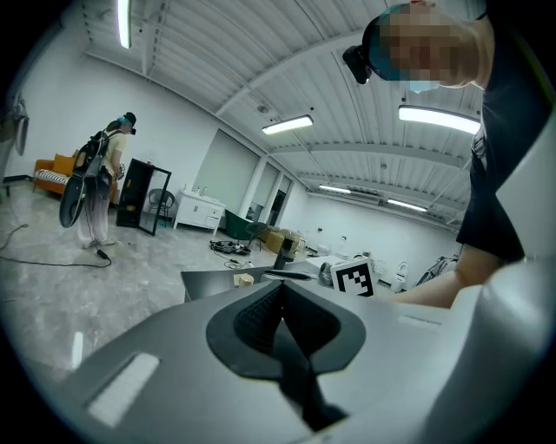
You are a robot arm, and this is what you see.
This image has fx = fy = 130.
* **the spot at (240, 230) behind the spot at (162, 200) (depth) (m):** 1.7
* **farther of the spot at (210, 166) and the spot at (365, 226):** spot at (365, 226)
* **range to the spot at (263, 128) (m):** 2.3
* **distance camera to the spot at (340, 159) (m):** 3.0
